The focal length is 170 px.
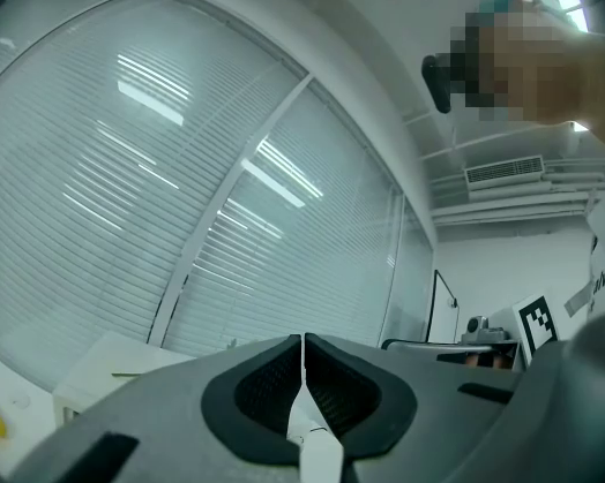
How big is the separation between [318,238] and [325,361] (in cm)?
62.7

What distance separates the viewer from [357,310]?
0.834m

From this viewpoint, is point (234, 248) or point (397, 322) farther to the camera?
point (397, 322)

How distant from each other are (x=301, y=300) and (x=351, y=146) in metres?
0.888

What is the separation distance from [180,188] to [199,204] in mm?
67

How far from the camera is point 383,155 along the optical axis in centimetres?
117.6

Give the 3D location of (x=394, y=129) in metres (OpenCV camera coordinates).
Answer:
(0.894, -1.094, 1.440)

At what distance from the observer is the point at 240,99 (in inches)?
20.66

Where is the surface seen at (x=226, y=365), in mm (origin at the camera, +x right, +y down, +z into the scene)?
(-33, 55, 62)

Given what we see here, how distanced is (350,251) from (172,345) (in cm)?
77.8

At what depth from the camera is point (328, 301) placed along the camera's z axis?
70.7 centimetres

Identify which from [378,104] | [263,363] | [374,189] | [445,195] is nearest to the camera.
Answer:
[263,363]

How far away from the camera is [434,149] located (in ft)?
6.008

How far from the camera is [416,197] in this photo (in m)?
1.596

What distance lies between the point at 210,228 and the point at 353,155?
2.903 feet

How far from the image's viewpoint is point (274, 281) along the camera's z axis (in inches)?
21.95

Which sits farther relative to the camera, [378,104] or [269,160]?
[378,104]

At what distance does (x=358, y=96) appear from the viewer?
3.523ft

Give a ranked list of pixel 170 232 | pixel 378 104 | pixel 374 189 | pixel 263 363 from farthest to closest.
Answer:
pixel 378 104 > pixel 374 189 > pixel 170 232 > pixel 263 363

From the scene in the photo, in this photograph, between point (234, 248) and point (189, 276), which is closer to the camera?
point (189, 276)

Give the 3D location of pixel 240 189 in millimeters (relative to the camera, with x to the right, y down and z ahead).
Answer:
(-190, -162, 511)

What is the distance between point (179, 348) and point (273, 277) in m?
0.346

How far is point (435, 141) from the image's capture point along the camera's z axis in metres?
1.734
